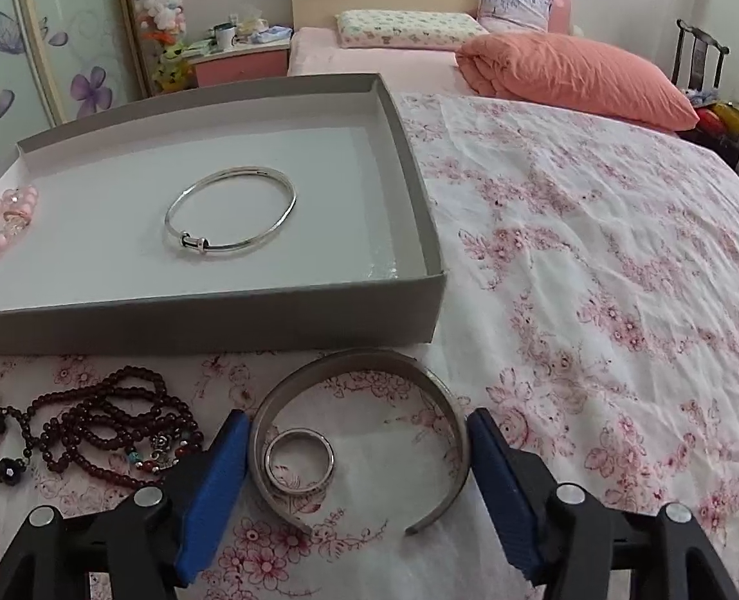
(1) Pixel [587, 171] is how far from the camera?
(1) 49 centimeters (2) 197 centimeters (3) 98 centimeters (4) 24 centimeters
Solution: (4)
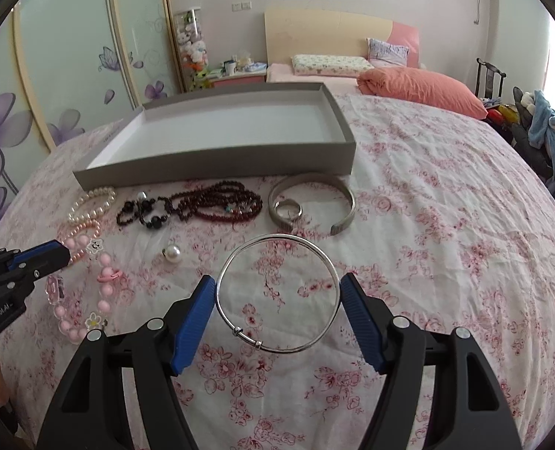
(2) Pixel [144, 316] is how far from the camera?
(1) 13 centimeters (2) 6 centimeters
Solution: (1)
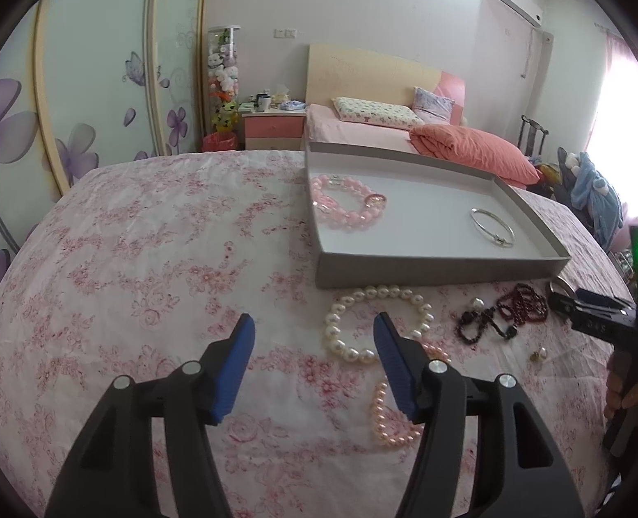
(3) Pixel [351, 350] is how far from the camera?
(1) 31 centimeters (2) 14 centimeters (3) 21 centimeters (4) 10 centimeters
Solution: (2)
